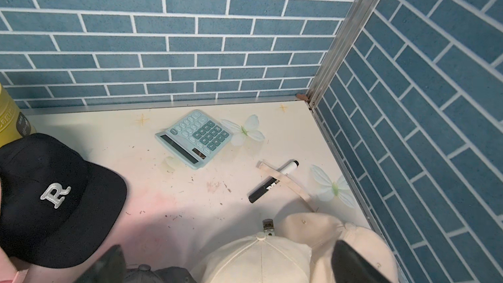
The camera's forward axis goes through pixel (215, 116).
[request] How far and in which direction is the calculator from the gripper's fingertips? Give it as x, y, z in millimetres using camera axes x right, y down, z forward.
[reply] (-61, -20, 426)
